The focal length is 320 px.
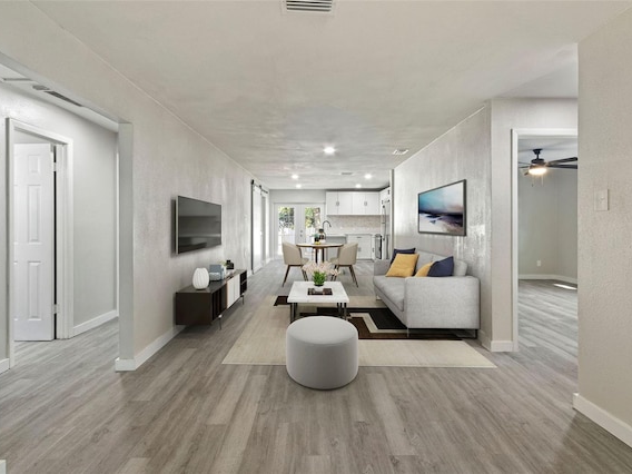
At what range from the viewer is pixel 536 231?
7.24 m

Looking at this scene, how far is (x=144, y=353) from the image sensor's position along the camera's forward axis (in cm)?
305

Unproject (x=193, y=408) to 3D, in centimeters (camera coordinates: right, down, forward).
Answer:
(-85, 120, 225)

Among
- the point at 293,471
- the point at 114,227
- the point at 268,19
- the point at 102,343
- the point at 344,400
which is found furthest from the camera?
the point at 114,227

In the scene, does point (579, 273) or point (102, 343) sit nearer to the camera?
point (579, 273)

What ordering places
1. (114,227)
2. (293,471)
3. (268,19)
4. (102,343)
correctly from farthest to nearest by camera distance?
(114,227) > (102,343) > (268,19) > (293,471)

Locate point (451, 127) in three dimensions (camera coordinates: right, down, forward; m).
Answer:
(1.74, -1.41, 4.08)

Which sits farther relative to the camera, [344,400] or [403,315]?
[403,315]

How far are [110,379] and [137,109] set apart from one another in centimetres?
238

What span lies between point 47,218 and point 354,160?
15.3ft

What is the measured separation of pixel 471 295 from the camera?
347cm

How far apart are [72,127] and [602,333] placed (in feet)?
17.8

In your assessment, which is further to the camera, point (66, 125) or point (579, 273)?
point (66, 125)

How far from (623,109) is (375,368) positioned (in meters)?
2.55

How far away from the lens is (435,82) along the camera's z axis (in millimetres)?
2798

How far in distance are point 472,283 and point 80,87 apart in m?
3.89

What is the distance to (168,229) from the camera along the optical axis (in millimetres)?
3601

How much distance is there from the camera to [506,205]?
3.22 m

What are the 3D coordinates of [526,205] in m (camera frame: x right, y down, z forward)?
(4.83, -0.72, 7.22)

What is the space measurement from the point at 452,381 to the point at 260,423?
1590 mm

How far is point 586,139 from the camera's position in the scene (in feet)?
7.09

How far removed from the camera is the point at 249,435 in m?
1.96

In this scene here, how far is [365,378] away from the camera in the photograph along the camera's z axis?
8.79 ft
